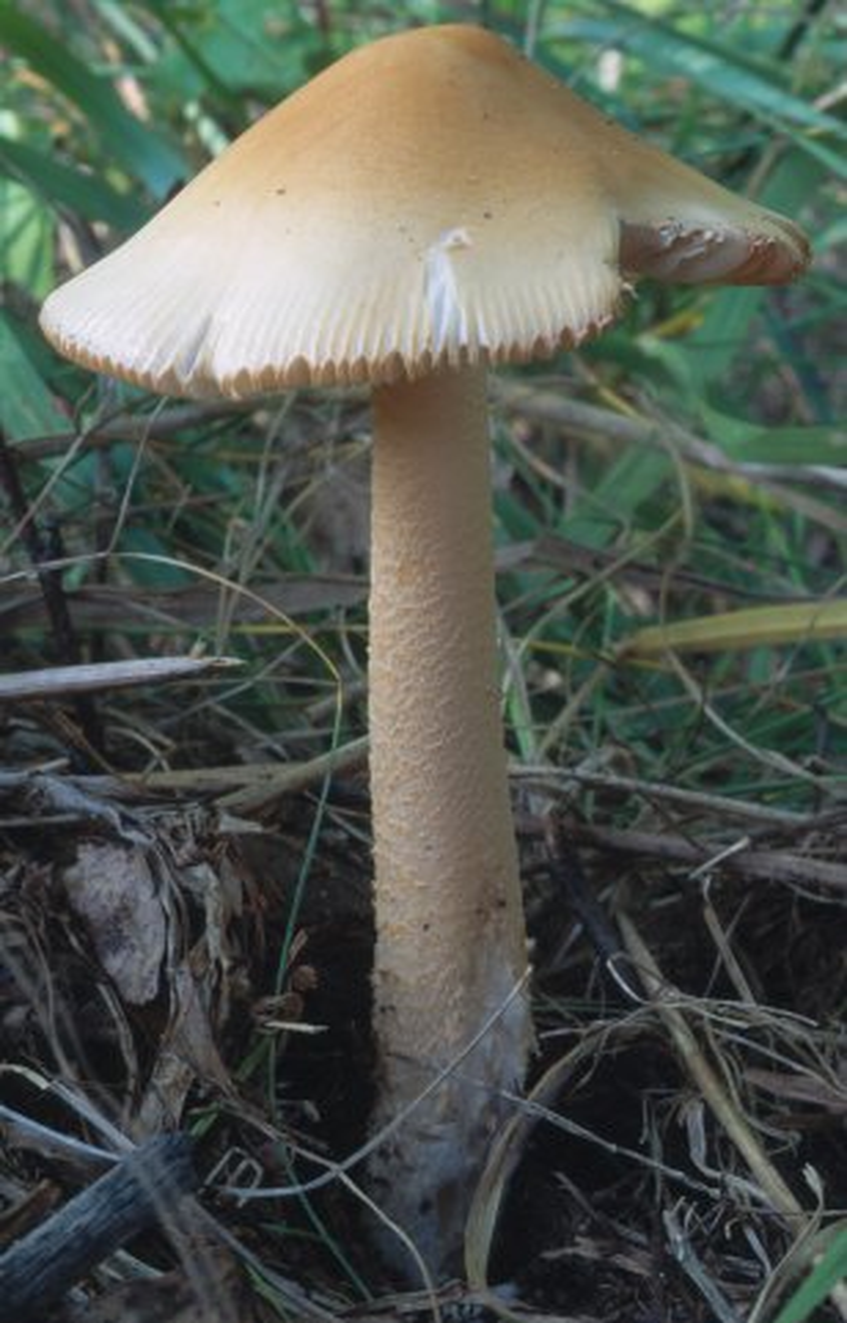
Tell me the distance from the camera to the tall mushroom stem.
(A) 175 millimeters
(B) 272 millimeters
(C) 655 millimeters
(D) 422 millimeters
(B)
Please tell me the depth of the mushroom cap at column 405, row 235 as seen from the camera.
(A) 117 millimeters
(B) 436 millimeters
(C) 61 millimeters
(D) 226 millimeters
(D)
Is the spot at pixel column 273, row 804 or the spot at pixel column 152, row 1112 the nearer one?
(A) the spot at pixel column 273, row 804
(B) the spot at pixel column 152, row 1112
(B)
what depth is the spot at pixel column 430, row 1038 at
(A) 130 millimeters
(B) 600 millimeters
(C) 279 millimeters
(C)
